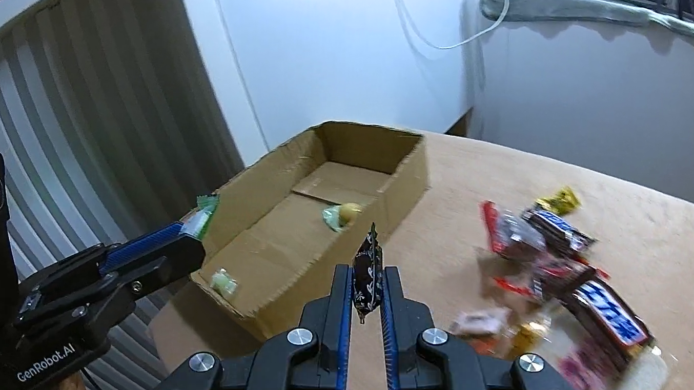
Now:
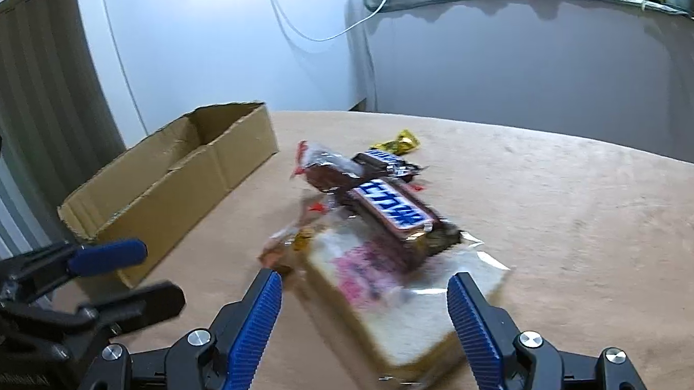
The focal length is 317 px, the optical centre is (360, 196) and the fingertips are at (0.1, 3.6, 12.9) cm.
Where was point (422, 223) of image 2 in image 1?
[637, 337]
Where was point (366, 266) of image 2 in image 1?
[584, 368]
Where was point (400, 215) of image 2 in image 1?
[623, 329]
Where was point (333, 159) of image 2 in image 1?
[522, 228]
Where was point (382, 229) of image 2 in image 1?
[604, 339]
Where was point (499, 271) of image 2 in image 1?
[665, 366]
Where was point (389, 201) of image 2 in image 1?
[612, 312]
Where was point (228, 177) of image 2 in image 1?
[389, 223]
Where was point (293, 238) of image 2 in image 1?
[514, 333]
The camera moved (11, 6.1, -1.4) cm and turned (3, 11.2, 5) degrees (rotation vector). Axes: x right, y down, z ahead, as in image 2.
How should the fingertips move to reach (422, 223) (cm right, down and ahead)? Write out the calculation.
Same point in image 1: (637, 337)
Lens distortion: too large to triangulate
Estimated depth ~ 15.2 cm
Right of the camera = (x - centre x) * depth / focal length = (422 - 360) * 15.2 / 317 = 3.0 cm
Down from the camera = (y - centre y) * depth / focal length = (223 - 196) * 15.2 / 317 = 1.3 cm
From the fingertips = (right, down, depth) - fingertips = (3.0, 1.3, 15.2) - (0.1, 3.6, 12.9) = (2.9, -2.3, 2.3) cm
Between the fingers? no
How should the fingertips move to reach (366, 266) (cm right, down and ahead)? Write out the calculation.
Same point in image 1: (584, 368)
Lens distortion: too large to triangulate
Estimated depth ~ 16.3 cm
Right of the camera = (x - centre x) * depth / focal length = (366 - 360) * 16.3 / 317 = 0.3 cm
Down from the camera = (y - centre y) * depth / focal length = (266 - 196) * 16.3 / 317 = 3.6 cm
From the fingertips = (right, down, depth) - fingertips = (0.3, 3.6, 16.3) - (0.1, 3.6, 12.9) = (0.2, 0.0, 3.4) cm
Between the fingers? no
